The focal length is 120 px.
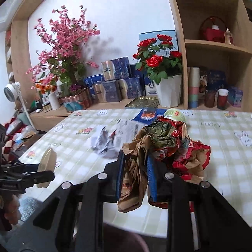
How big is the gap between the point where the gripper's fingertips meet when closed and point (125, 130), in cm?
21.6

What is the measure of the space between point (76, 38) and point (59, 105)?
796mm

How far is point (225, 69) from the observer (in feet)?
1.94

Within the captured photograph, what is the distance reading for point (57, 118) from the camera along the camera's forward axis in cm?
105.0

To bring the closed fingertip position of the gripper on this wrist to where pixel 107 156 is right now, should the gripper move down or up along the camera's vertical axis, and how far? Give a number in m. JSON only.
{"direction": "down", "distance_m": 0.059}

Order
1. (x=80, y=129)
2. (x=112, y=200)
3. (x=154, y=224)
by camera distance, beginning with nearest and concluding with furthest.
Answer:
(x=112, y=200), (x=154, y=224), (x=80, y=129)

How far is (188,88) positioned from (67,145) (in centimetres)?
66.1

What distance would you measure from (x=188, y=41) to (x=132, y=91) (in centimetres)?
56.1

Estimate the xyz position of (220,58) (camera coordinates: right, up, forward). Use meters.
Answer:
(0.689, 0.507, 0.566)

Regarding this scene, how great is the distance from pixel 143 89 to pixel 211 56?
614 millimetres

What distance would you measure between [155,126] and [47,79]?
0.93 metres

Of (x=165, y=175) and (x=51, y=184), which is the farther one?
(x=51, y=184)

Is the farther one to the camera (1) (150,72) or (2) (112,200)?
(1) (150,72)

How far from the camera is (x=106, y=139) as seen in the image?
0.38 meters

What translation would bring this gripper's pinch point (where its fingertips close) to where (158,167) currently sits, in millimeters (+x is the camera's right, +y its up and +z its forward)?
(14, 3, -44)

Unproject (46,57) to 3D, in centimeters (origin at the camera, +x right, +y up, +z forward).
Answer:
(-75.2, 62.9, 78.8)

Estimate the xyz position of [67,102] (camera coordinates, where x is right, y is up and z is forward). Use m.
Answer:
(-0.491, 0.191, 0.897)

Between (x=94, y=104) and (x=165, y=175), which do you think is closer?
(x=165, y=175)

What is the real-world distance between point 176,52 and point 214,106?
394 mm

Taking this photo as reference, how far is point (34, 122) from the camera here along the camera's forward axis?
4.611ft

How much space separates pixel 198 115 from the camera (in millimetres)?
480

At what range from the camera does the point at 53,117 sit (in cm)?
107.0

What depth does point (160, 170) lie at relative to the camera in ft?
0.27

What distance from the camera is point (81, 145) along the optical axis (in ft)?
1.49

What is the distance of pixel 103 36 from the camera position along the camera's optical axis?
2.800 feet

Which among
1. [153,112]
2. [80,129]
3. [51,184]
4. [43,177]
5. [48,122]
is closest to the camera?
[43,177]

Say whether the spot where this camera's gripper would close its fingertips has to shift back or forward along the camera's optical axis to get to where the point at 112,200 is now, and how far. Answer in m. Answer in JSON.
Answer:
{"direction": "back", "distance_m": 0.066}
